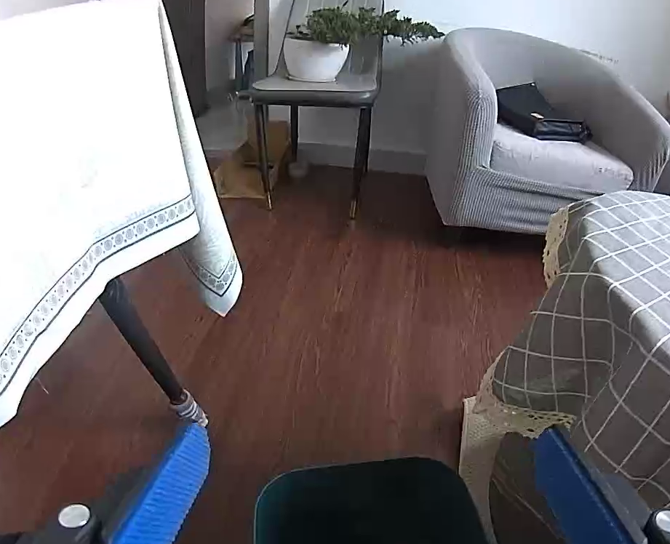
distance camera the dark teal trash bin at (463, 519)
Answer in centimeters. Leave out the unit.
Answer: 41.1
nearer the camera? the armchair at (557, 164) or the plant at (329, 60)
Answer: armchair
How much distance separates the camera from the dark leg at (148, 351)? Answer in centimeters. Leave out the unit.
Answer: 64.4
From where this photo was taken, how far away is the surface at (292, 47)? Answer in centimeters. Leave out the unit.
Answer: 134.6
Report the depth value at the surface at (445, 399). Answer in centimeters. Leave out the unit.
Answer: 86.2
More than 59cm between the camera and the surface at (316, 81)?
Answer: yes
